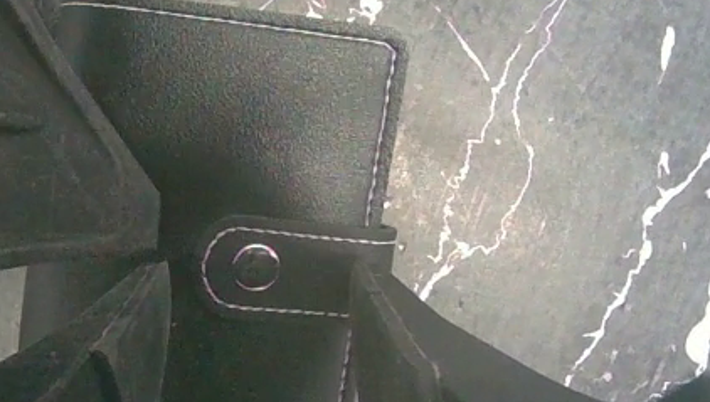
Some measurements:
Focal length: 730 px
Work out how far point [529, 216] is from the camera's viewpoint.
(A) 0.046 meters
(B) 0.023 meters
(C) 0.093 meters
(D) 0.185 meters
D
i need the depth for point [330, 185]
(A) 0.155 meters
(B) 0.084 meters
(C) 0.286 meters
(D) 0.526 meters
A
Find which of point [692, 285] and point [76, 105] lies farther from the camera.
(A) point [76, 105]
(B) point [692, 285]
B
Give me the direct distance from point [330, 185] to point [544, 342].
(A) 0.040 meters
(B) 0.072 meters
B
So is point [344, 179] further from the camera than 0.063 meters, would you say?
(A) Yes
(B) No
A
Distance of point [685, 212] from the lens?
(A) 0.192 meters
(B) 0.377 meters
A
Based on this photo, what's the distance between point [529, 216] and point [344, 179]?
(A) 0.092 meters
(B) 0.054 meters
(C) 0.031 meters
B
